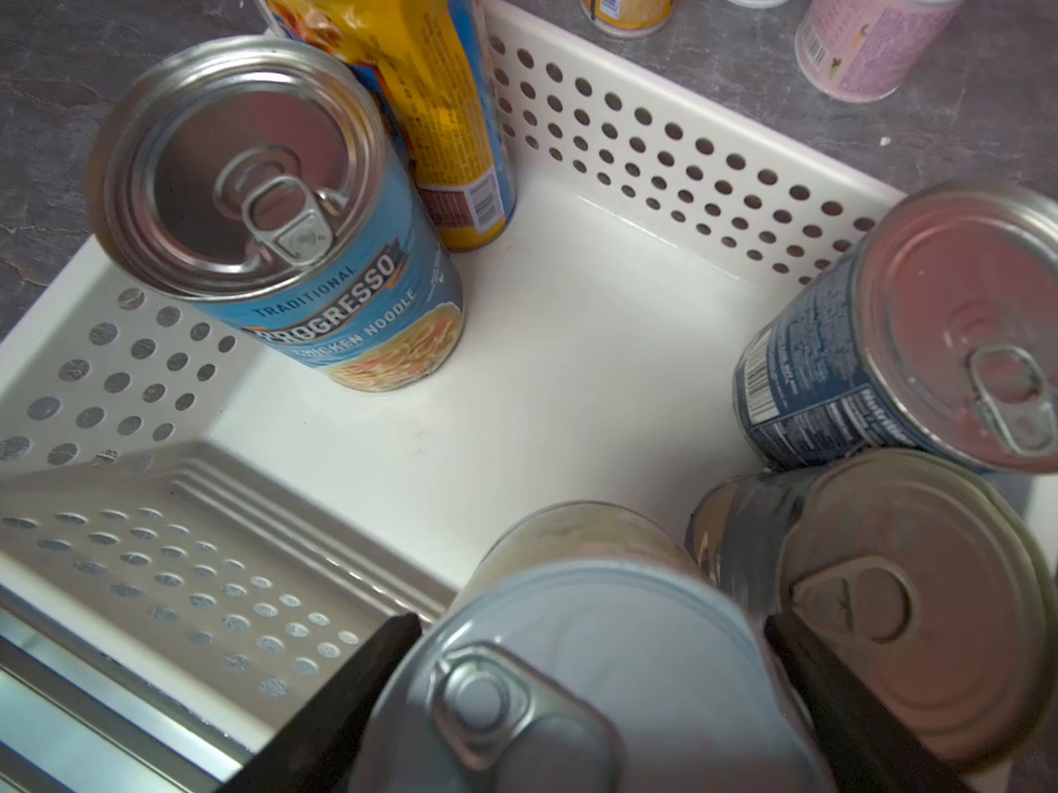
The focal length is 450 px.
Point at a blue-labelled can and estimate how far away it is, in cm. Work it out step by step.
Position in the image: (253, 202)
Opposite edges: (234, 325), (357, 82)
Apparent size = sqrt((357 - 234)^2 + (325 - 82)^2) = 272 px
Physical size ≈ 8.0 cm
Depth = focal length * physical size / apparent size = 450 * 8.0 / 272 = 13.2 cm
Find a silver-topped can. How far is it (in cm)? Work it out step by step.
Position in the image: (964, 343)
Opposite edges: (940, 454), (945, 184)
Apparent size = sqrt((945 - 940)^2 + (454 - 184)^2) = 270 px
Physical size ≈ 8.0 cm
Depth = focal length * physical size / apparent size = 450 * 8.0 / 270 = 13.3 cm
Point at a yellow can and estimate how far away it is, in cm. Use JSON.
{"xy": [412, 45], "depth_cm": 13.9}
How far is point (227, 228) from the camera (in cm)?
13.3
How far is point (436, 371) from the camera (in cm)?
23.5
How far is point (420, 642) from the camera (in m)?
0.068
